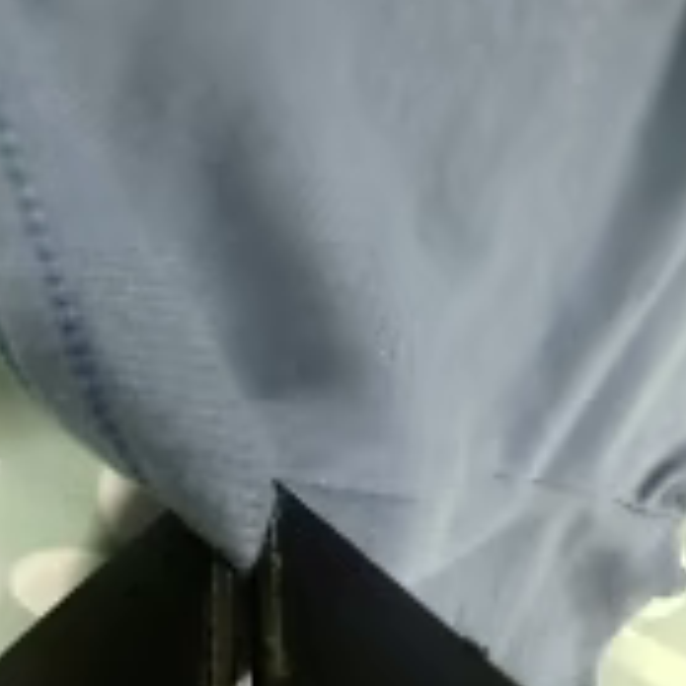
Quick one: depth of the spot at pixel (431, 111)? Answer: 17.9 centimeters or so.
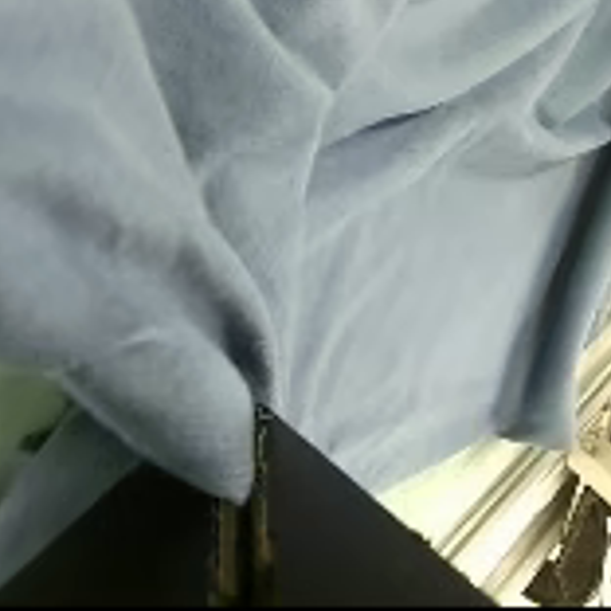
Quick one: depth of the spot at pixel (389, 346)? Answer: 33.3 centimeters or so.
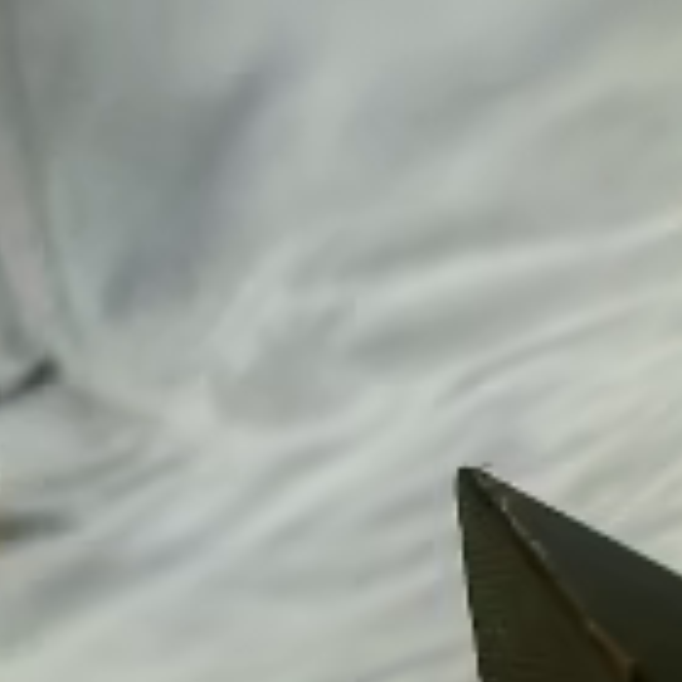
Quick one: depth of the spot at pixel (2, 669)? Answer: 25.7 centimeters or so.
